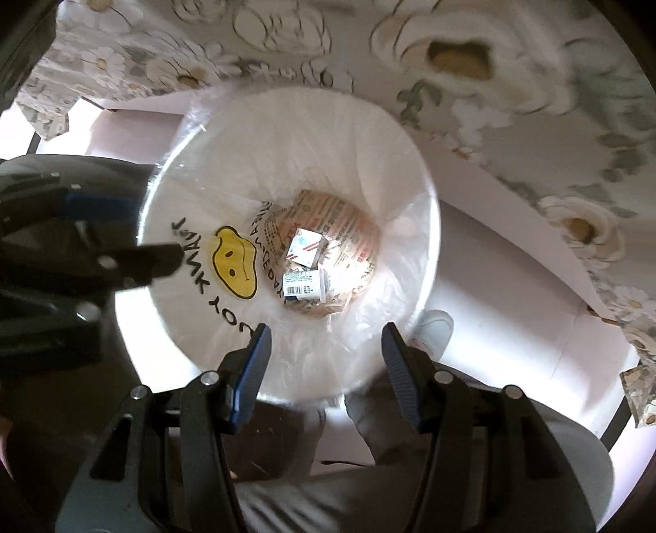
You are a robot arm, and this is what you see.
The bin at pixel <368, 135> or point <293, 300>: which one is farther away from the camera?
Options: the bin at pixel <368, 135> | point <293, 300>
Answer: point <293, 300>
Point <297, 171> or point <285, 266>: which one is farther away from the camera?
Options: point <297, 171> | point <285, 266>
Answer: point <285, 266>
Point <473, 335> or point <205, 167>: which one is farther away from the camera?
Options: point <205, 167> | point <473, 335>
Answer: point <473, 335>
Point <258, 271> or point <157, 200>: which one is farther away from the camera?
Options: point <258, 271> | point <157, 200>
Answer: point <258, 271>
